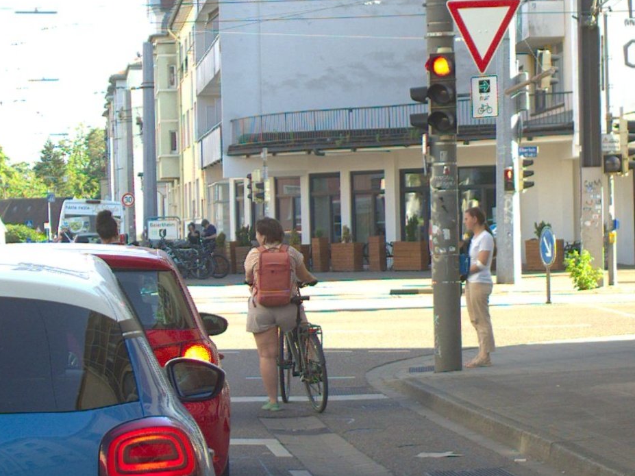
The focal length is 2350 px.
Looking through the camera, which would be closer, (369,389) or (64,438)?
(64,438)

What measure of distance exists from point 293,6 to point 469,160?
8.60m

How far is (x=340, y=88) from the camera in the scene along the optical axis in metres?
74.1

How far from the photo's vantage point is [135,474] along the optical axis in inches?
226

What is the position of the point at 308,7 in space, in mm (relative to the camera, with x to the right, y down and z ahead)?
(-288, -7227, 73985)

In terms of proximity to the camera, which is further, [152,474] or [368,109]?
[368,109]

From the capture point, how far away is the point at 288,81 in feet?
243

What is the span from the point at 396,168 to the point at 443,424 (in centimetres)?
5303

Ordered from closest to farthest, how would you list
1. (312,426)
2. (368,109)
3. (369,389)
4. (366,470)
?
(366,470)
(312,426)
(369,389)
(368,109)

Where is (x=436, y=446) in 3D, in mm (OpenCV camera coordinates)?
(856, 1486, 16859)

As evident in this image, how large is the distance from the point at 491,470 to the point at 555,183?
174 ft

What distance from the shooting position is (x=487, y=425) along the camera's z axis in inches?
707

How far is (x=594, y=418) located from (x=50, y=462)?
11.7m

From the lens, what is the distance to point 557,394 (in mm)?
19074

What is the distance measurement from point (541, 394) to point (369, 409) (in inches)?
70.9

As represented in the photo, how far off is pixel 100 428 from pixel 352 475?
963cm

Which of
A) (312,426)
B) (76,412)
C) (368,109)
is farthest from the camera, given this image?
(368,109)

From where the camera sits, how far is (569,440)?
15.4 metres

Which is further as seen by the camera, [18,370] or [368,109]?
[368,109]

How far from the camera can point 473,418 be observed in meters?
18.8

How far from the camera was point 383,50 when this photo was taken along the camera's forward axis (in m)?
74.3

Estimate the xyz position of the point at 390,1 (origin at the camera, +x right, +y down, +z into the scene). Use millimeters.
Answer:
(2312, -7427, 74345)

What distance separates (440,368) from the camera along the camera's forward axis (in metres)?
24.9
